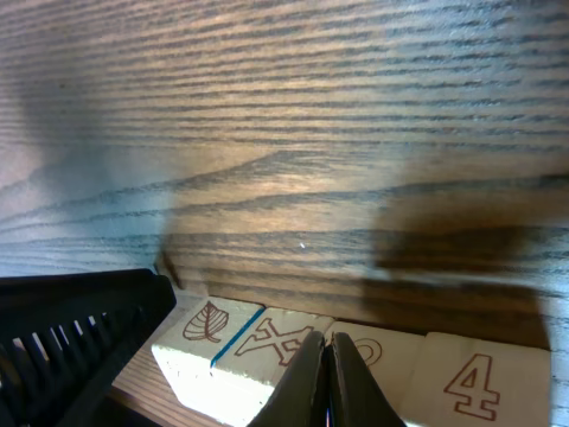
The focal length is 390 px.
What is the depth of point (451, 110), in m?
0.079
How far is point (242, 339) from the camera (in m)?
0.125
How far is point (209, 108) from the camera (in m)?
0.109
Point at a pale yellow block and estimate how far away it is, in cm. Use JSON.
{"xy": [480, 380], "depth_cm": 8.9}
